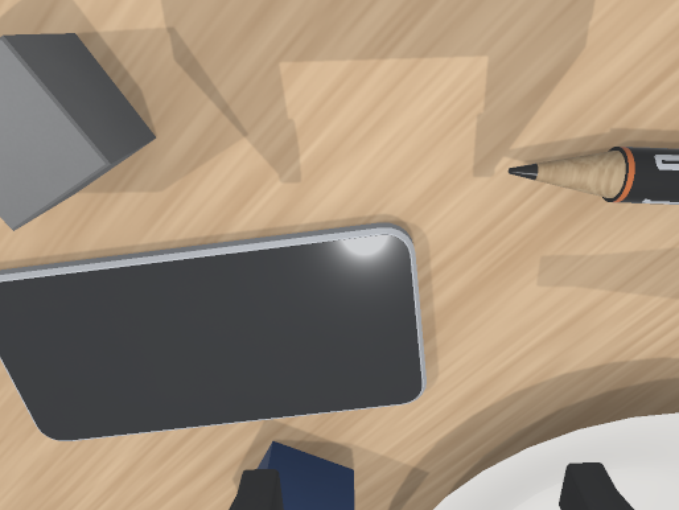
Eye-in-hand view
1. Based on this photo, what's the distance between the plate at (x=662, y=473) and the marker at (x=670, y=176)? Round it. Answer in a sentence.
The straight-line distance between the plate at (x=662, y=473) and the marker at (x=670, y=176) is 15 cm.
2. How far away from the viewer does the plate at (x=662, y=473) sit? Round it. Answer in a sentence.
The depth at the plate at (x=662, y=473) is 22 cm.
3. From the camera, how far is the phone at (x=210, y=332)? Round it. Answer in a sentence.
From the lens, the phone at (x=210, y=332) is about 19 cm away.
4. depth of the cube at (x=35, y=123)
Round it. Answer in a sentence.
Measured from the camera, the cube at (x=35, y=123) is 13 cm away.
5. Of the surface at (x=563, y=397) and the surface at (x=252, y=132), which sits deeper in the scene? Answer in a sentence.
For the surface at (x=563, y=397) versus the surface at (x=252, y=132), the deeper object is the surface at (x=563, y=397).
